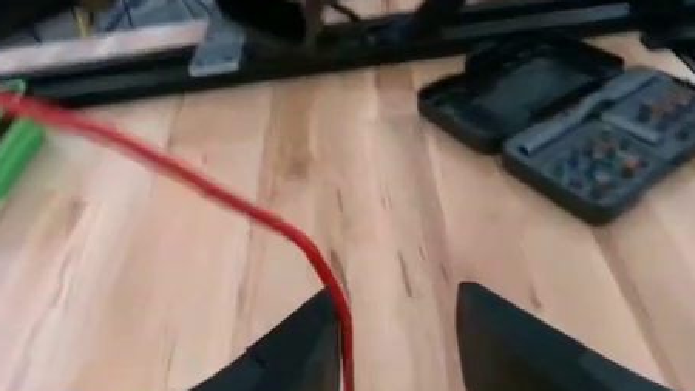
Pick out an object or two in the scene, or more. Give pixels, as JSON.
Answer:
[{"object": "strand", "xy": [232, 204]}]

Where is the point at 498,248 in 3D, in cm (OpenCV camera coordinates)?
(9.4, 3.3, 30.8)

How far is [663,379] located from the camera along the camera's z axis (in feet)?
0.76

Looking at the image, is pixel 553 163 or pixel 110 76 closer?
pixel 553 163

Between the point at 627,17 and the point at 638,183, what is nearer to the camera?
the point at 638,183

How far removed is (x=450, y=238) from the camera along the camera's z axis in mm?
320

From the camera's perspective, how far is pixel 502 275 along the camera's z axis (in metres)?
0.29

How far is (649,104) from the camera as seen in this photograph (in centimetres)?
36.0

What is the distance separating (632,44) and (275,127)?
1.109 feet

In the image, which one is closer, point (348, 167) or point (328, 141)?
point (348, 167)

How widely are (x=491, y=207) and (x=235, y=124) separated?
249 millimetres

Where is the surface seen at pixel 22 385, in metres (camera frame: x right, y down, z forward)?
(-0.190, 0.111, 0.288)

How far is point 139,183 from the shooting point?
42.1cm

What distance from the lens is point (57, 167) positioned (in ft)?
1.51

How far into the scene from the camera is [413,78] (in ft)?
1.56

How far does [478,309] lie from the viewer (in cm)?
8.9

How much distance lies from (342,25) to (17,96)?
315 millimetres

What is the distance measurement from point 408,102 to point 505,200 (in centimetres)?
14.8
